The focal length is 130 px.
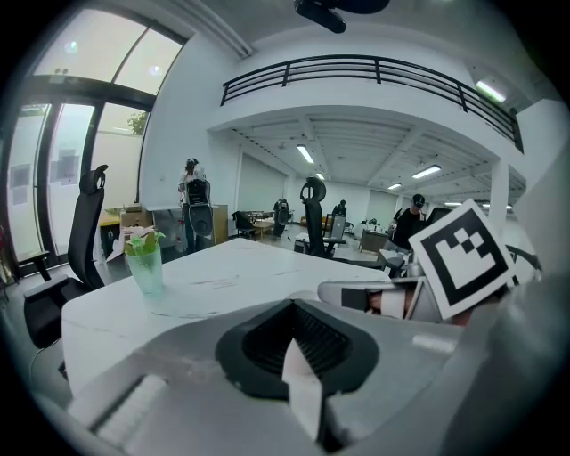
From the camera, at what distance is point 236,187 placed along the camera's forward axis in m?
3.338

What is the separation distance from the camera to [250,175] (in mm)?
3776

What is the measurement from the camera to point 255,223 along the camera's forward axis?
3.713 meters

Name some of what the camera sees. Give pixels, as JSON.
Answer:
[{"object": "thin white strip", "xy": [303, 384]}]

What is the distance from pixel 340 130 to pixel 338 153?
126.4 cm

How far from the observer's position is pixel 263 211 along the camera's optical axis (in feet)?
15.526

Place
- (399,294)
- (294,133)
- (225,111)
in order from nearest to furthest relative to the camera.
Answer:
(399,294), (225,111), (294,133)

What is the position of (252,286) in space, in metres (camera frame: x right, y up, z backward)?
(-0.098, -0.153, -0.348)

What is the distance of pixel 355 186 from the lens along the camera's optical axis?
15.780ft

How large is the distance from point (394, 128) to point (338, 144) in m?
1.428

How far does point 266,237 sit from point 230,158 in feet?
7.737

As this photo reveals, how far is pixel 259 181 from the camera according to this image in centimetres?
421.3

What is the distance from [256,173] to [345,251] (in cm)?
359.5

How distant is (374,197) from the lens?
4.728 m

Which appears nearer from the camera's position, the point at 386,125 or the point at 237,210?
the point at 386,125

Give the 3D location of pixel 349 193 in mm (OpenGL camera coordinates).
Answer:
(2429, 1465, -4926)

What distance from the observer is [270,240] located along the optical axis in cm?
368.2

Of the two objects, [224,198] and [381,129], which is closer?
[381,129]
